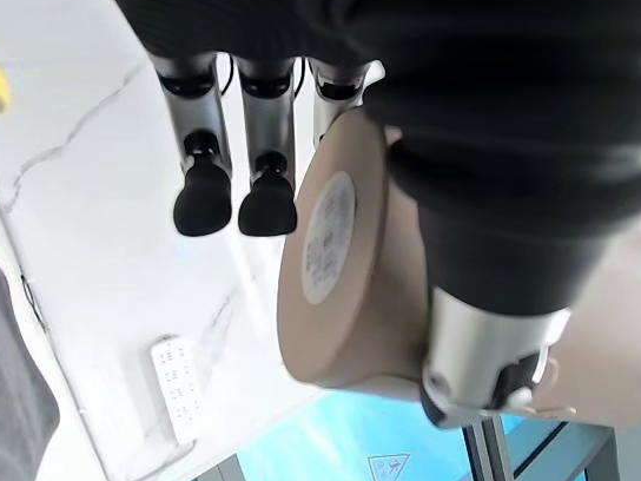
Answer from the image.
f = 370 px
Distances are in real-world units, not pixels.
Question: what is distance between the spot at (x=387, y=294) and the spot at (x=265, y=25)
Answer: approximately 6 centimetres

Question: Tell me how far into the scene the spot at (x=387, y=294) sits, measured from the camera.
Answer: approximately 9 centimetres

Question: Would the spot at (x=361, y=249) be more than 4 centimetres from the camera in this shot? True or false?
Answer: true

